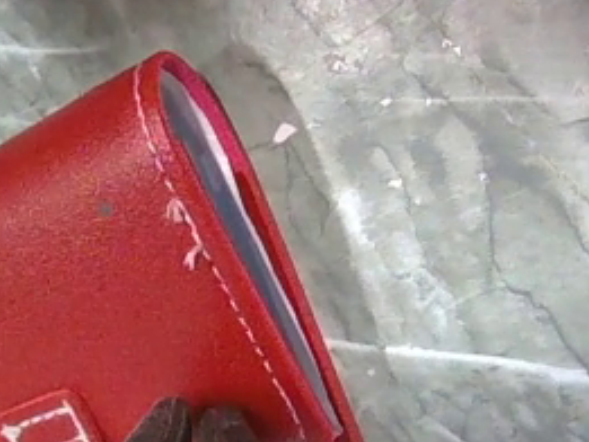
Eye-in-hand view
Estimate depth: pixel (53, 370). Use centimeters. about 15.4 centimeters
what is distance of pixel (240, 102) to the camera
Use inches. about 6.0 inches
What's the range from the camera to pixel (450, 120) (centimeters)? about 13.6 centimeters
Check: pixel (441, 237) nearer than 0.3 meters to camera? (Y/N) Y
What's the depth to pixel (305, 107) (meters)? about 0.147 meters
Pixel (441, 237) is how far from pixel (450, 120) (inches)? about 0.7 inches
